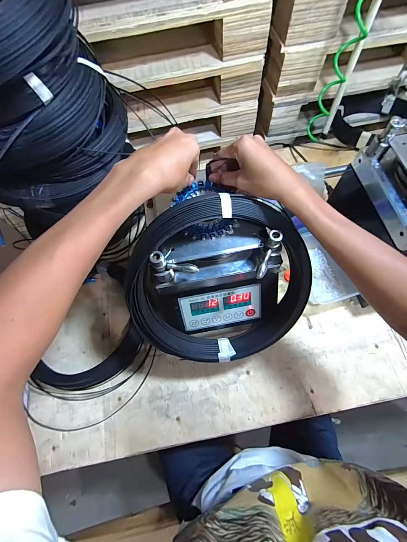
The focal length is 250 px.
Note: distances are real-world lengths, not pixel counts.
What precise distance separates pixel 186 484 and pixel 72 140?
2.423 ft

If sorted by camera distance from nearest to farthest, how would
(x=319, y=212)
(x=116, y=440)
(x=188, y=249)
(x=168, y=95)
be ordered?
(x=319, y=212) < (x=188, y=249) < (x=116, y=440) < (x=168, y=95)

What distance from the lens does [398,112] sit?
85.4 centimetres

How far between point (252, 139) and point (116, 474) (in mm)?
1516

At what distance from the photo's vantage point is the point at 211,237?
39.6cm

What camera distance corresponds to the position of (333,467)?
0.344 meters

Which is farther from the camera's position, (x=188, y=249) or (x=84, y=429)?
(x=84, y=429)

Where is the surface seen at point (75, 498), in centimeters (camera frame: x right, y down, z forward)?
(-57.0, 101.6, 112.6)

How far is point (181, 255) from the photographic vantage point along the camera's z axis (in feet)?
1.265

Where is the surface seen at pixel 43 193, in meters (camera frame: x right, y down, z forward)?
(-0.325, -0.157, 0.510)

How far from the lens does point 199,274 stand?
41.4cm

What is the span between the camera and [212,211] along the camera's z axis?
35.3 centimetres

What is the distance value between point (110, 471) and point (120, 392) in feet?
3.193

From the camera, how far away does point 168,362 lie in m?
0.581

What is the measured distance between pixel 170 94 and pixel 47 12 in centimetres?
51.8

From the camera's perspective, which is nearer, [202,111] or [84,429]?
[84,429]

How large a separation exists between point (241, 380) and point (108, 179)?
49.0 centimetres

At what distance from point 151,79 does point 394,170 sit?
2.060 ft

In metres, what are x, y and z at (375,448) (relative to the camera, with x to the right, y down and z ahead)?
(0.793, 0.819, 1.163)

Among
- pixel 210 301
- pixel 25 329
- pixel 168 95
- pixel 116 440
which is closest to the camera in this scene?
pixel 25 329

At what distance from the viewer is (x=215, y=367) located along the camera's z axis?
0.572 meters

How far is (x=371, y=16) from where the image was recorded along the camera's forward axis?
57.5cm
